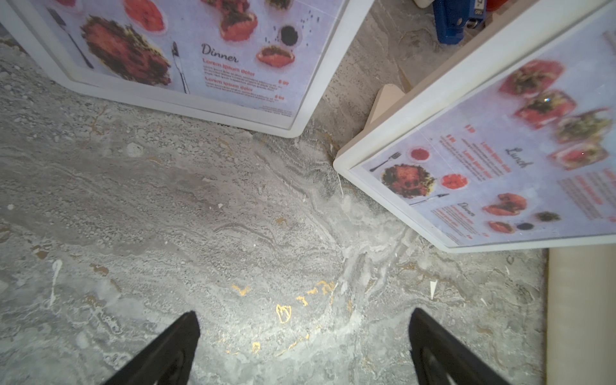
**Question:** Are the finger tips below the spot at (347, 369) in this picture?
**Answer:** no

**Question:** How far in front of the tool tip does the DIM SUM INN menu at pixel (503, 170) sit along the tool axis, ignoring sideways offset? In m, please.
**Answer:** 0.067 meters

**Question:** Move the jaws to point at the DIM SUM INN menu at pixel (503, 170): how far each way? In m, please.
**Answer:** right by 0.128 meters, then up by 0.040 meters

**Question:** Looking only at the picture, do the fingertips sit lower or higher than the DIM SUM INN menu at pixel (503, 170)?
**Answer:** lower

